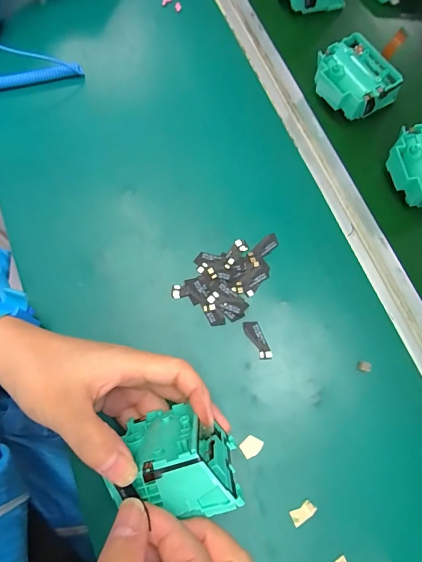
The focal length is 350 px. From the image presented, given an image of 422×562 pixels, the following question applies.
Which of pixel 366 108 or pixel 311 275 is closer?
pixel 311 275

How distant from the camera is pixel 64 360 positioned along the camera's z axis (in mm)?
229

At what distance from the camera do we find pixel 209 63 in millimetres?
413

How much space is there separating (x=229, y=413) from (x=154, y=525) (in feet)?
0.401

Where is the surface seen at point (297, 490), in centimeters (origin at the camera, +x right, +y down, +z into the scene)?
(6.9, 16.8, 28.3)

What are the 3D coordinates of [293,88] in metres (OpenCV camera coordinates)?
(0.093, -0.218, 0.402)

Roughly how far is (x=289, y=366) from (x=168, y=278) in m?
0.134

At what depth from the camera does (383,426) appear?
0.299m

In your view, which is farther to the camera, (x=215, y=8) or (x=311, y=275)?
(x=215, y=8)

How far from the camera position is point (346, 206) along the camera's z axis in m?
0.359

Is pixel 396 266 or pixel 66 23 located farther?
pixel 66 23

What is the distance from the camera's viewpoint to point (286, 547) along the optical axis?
10.89 inches

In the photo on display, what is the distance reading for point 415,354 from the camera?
1.037 ft

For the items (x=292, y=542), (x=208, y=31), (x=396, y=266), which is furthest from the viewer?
(x=208, y=31)

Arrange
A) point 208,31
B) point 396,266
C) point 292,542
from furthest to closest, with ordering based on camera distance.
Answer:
point 208,31 > point 396,266 > point 292,542

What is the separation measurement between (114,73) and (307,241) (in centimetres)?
30.0

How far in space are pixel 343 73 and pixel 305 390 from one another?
0.326m

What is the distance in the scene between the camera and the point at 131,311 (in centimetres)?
31.5

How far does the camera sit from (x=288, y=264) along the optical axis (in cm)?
33.7

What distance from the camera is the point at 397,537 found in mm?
276

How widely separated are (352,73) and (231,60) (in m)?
0.135

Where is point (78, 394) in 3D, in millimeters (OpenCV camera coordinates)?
(-80, 69, 214)

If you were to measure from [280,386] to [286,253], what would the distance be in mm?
124
